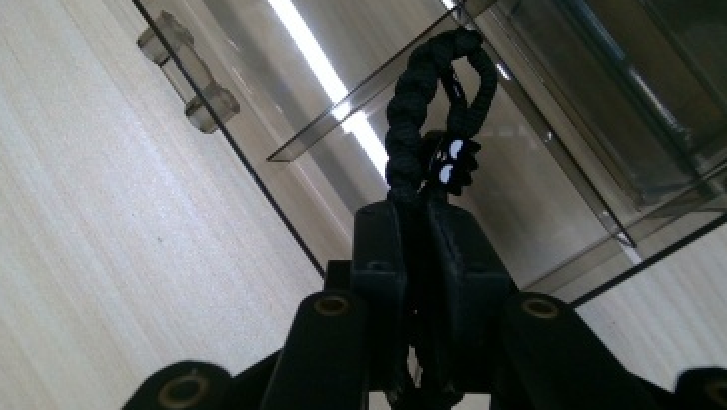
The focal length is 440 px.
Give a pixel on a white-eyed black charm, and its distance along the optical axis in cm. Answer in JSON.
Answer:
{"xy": [449, 165], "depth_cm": 9.3}

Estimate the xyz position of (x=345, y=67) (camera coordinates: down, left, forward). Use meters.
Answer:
(-0.049, 0.006, 0.154)

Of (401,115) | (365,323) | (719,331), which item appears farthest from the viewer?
(719,331)

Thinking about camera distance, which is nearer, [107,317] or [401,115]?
[401,115]

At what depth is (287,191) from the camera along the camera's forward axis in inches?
6.10

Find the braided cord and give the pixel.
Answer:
(413,115)

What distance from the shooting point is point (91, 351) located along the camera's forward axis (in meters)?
0.16

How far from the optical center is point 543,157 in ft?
0.49

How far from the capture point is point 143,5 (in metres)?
0.12

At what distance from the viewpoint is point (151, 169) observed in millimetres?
157

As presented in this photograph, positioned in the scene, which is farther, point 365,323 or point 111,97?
point 111,97

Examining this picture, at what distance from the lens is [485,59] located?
0.308 feet

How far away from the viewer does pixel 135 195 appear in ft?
0.52

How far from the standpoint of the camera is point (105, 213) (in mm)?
157

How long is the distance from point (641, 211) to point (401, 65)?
0.319 ft

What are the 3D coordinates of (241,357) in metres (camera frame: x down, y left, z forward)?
(0.054, 0.043, 0.153)

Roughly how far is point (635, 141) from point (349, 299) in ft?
0.42

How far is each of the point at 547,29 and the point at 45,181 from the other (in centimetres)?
18.9

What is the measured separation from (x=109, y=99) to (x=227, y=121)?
0.07 metres
